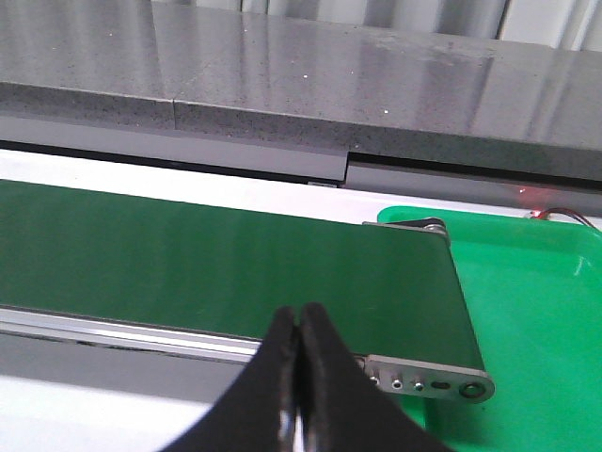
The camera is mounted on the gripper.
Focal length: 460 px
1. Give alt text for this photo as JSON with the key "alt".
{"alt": "A dark green panel in a metal frame beside a bright green surface, with a grey ledge behind and a blurry dark gripper in front"}
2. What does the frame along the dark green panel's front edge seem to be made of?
It seems to be made of silvery metal, perhaps aluminium.
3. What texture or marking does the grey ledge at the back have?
It has a fine speckled look, with light reflecting off its smooth top.
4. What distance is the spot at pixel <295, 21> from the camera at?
107.1 cm
